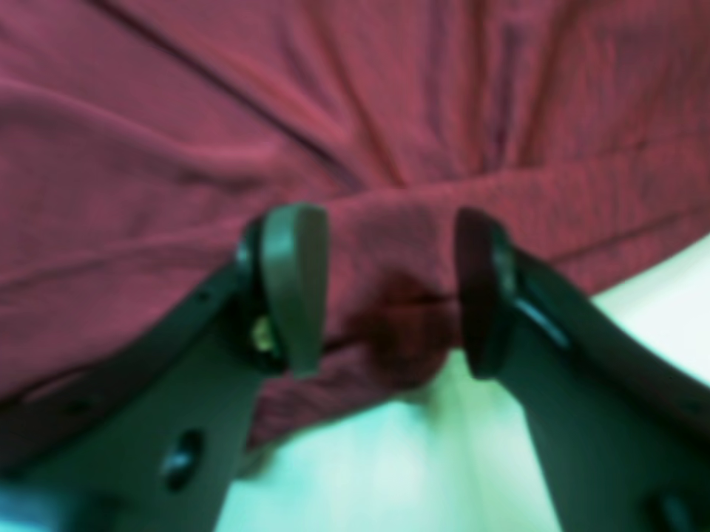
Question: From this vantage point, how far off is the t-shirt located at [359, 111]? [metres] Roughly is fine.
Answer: 0.15 m.

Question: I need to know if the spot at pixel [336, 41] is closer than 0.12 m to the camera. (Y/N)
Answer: N.

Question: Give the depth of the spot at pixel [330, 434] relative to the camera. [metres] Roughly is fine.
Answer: 0.16 m.

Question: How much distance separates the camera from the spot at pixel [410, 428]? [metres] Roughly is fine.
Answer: 0.15 m.

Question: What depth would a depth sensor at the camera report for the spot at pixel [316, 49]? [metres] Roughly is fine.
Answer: 0.16 m.

